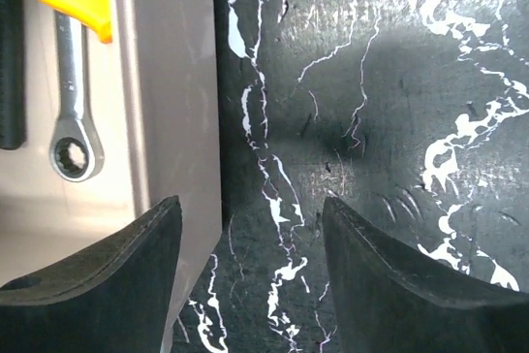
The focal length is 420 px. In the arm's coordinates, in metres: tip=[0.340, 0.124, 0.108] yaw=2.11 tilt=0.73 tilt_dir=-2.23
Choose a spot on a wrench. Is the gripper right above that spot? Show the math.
Wrench: at (76, 151)
Spot straight below the gripper: (289, 151)
Gap right in the image ≈ -0.135 m
Gap up in the image ≈ -0.006 m
Image right, in the arm's axes = (cos(yaw), sin(yaw)) = (cos(2.11), sin(2.11)) = (-0.513, 0.858)
Image up, in the arm's axes = (-sin(yaw), cos(yaw)) = (-0.858, -0.513)
Move = gap right × image right + gap up × image up = -0.135 × (-0.513, 0.858) + (-0.006) × (-0.858, -0.513) = (0.074, -0.113) m
New position = tip + move = (0.340, 0.124) + (0.074, -0.113) = (0.414, 0.011) m
Distance to move = √(0.074² + (-0.113)²) = 0.135 m
Lined up (within 0.02 m)? 0.135 ≥ 0.02, so no
